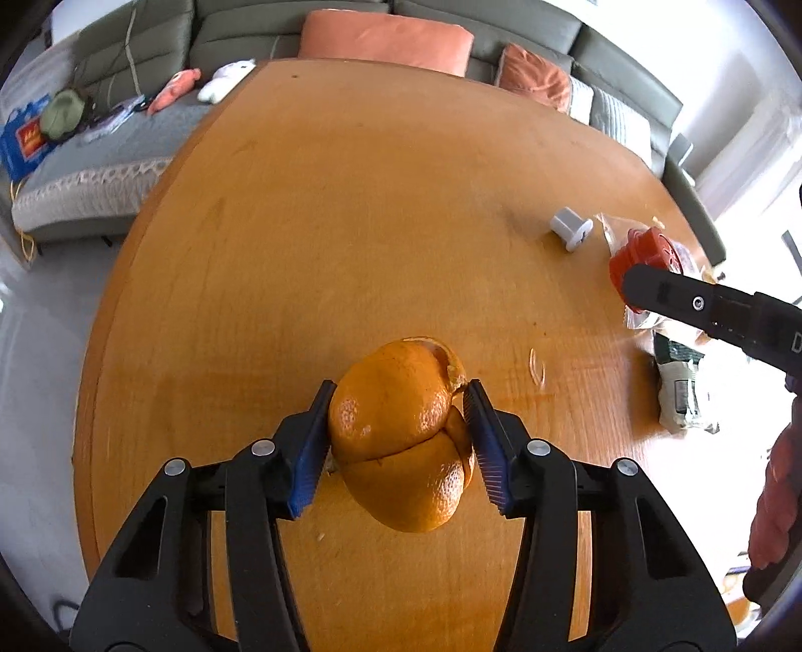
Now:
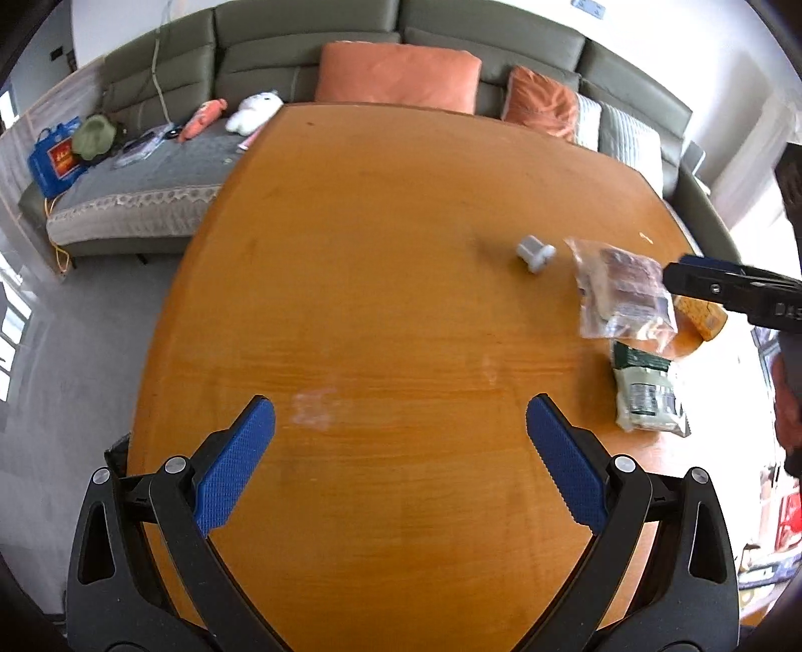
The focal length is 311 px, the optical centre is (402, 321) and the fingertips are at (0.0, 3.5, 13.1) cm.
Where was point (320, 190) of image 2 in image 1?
[308, 141]
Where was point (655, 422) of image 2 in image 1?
[696, 422]
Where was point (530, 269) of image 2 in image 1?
[566, 246]
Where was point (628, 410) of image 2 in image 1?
[672, 408]
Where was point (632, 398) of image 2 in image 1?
[676, 396]
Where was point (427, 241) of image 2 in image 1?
[447, 206]
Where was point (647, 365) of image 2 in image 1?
[688, 359]
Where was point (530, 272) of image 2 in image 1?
[565, 249]
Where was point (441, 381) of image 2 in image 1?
[484, 384]
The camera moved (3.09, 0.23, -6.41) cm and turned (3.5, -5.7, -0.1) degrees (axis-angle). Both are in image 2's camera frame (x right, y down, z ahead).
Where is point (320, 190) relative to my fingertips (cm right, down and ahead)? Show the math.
Same point in image 1: (308, 141)
Lens distortion: too large to triangulate
Depth by eye: about 29.9 cm
Right of the camera: about -8.7 cm
Down from the camera: about -13.9 cm
From the fingertips = (right, down, depth) - fingertips = (-8.7, -13.9, 29.9) - (0.0, 3.5, 13.1) = (-8.7, -17.4, 16.8) cm
Would closing now pinch that exact spot? no
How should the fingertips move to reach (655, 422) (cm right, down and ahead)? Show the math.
Same point in image 1: (696, 422)
Lens distortion: too large to triangulate
Depth by eye: about 18.2 cm
Right of the camera: about 20.9 cm
Down from the camera: about 8.3 cm
From the fingertips = (right, down, depth) - fingertips = (20.9, 8.3, 18.2) - (0.0, 3.5, 13.1) = (20.9, 4.8, 5.1) cm
Would closing now pinch that exact spot? no
